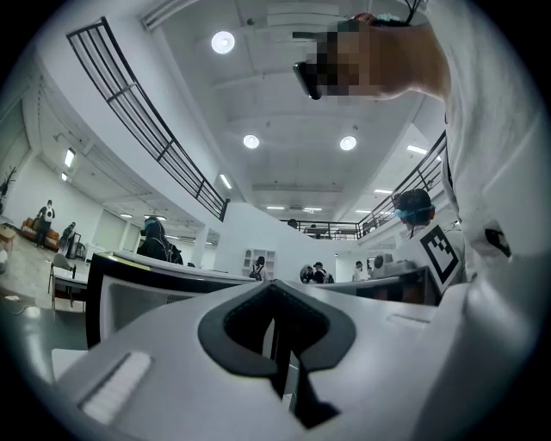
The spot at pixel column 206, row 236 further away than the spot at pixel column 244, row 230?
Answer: no
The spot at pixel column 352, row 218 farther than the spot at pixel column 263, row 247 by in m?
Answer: 4.03 meters
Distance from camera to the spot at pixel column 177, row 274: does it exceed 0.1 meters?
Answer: yes
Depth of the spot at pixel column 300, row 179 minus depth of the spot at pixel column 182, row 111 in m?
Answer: 3.98 meters
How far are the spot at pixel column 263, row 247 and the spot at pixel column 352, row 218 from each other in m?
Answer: 7.31 meters
